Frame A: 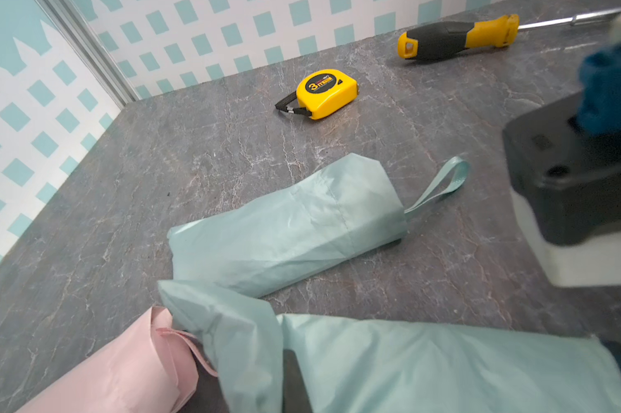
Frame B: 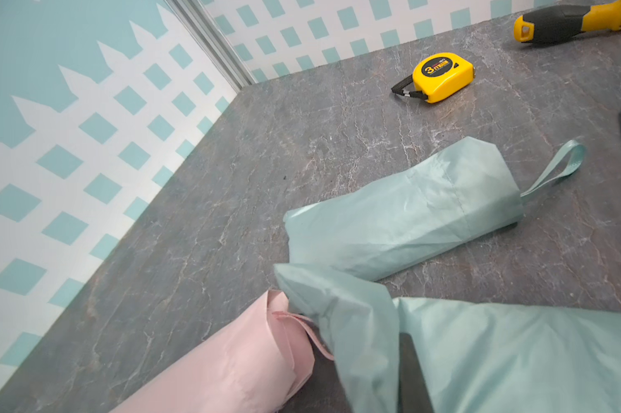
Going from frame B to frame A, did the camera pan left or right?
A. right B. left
A
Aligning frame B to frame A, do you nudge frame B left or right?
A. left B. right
A
